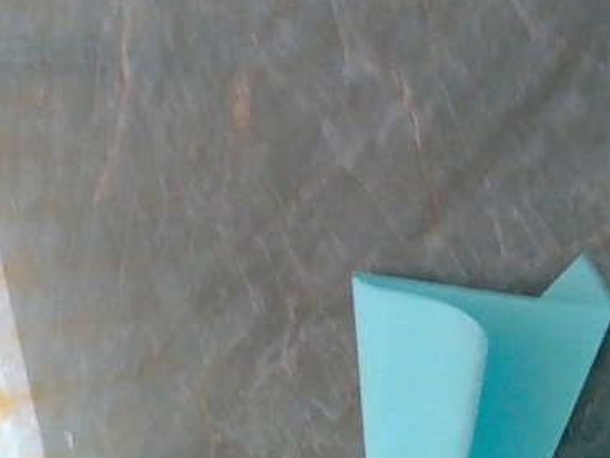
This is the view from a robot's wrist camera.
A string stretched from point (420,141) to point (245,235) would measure 99 mm.
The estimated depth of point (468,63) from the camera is 145 mm.
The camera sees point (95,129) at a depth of 373 mm.
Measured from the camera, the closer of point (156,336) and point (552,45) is point (552,45).
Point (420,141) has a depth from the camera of 161 mm.
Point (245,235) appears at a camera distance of 242 mm.
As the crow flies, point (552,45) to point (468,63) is 22 mm.
